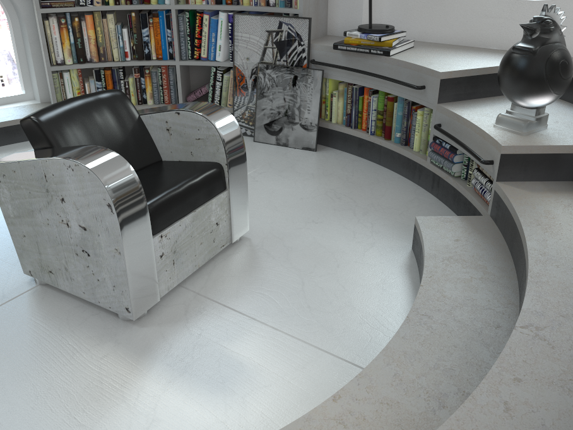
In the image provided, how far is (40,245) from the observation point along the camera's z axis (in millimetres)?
2270

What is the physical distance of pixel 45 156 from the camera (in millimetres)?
2054

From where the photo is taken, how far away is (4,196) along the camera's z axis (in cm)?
226

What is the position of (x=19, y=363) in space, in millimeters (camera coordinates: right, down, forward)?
(-946, 526, 1991)

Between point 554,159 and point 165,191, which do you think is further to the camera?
point 554,159

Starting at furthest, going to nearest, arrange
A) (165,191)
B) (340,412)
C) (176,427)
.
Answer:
(165,191), (176,427), (340,412)

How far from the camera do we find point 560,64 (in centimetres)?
242

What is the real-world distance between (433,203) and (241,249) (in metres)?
1.14

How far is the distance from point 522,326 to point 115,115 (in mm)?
1878

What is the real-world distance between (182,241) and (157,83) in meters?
2.22

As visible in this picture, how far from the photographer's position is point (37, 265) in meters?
2.34

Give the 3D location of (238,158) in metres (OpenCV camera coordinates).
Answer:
(-0.22, -0.26, 2.54)

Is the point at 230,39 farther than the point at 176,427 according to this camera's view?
Yes

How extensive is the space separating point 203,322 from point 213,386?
1.14 ft

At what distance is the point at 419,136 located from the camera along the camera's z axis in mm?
3302

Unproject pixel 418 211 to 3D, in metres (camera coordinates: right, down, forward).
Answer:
(0.71, -0.02, 3.04)

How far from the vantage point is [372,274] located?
2.49 meters

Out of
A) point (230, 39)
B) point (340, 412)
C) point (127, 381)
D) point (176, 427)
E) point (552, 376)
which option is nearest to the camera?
point (552, 376)

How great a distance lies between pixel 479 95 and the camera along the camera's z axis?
3.11 meters

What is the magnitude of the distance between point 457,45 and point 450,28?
0.40ft

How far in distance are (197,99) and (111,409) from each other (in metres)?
2.98

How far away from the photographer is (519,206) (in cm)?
232

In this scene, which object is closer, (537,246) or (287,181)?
(537,246)
